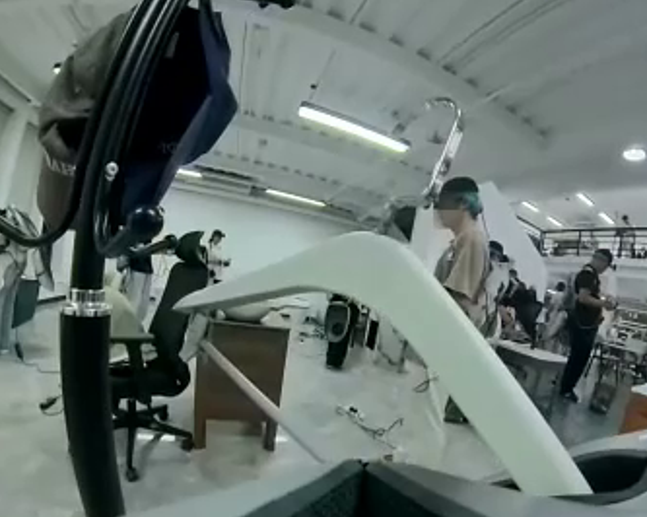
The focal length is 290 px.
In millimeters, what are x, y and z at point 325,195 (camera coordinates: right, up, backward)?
(26, 1132, -5324)

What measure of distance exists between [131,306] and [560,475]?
6.439ft

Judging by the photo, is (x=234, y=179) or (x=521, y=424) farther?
(x=234, y=179)

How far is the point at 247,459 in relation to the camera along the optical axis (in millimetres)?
1416

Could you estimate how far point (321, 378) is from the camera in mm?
3006

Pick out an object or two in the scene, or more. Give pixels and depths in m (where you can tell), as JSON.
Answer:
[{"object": "black coat stand", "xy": [94, 352], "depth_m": 0.246}, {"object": "hanger", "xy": [418, 313]}]

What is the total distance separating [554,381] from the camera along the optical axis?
6.503ft

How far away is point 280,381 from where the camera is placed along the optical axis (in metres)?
1.543

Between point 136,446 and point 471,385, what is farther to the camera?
point 136,446

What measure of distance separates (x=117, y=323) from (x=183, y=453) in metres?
0.818

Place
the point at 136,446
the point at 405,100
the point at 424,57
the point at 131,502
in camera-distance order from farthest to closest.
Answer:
the point at 405,100 > the point at 424,57 > the point at 136,446 > the point at 131,502

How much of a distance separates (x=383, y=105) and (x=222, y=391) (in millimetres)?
3056

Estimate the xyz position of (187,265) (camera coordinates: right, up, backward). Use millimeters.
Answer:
(-760, -20, -1606)

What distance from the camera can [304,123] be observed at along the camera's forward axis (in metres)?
3.802

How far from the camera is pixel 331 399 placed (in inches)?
96.86

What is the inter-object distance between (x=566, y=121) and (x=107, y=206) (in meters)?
3.396

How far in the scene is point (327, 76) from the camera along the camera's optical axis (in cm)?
277.7

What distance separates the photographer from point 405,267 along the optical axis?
146 millimetres
